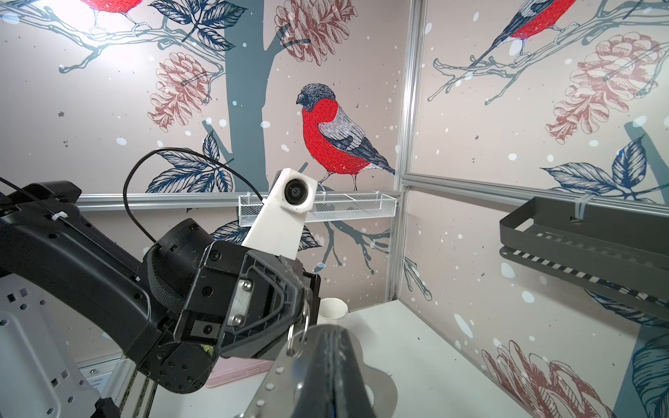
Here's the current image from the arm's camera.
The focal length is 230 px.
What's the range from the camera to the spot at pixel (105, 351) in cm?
56.8 cm
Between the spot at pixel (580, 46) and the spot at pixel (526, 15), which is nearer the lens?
The spot at pixel (580, 46)
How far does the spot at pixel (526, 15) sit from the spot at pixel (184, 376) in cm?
82.0 cm
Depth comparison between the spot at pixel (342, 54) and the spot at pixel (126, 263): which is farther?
The spot at pixel (342, 54)
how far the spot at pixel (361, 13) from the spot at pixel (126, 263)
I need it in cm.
78.4 cm
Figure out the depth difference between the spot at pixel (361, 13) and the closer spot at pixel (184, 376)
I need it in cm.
45.4 cm
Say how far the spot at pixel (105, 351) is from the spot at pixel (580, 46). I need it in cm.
118.3 cm
